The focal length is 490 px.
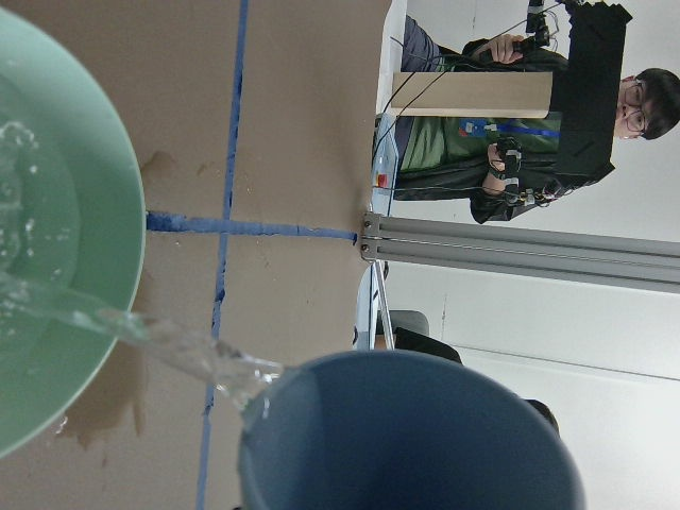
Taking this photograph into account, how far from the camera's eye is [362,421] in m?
0.178

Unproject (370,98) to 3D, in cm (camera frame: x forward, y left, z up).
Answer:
(66.6, -3.9, 21.1)

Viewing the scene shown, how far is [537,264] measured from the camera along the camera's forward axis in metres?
0.626

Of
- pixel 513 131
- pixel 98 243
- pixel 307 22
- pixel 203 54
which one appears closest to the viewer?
pixel 98 243

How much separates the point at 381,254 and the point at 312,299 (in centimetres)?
18.9

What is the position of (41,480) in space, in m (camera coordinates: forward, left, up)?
(0.205, 0.126, -0.095)

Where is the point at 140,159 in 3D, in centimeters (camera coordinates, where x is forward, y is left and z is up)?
(24.4, 9.9, 4.6)

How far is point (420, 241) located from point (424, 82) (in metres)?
0.760

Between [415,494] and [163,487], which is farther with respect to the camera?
[163,487]

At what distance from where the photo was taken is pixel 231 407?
1.196 ft

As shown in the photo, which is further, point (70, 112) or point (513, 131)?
point (513, 131)

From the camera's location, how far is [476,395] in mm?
169

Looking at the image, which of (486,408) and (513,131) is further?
(513,131)

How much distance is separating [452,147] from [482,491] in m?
1.533

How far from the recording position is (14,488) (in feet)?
0.631

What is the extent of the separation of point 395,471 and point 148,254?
163mm

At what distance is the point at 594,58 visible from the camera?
1183 millimetres

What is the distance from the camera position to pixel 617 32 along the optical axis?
45.91 inches

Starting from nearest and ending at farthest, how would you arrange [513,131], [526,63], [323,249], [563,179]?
1. [323,249]
2. [563,179]
3. [526,63]
4. [513,131]

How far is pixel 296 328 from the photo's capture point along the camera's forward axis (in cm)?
48.4

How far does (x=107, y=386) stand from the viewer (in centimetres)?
23.7

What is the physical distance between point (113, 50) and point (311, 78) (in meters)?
0.256

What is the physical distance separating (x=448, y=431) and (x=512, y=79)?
1.237 meters
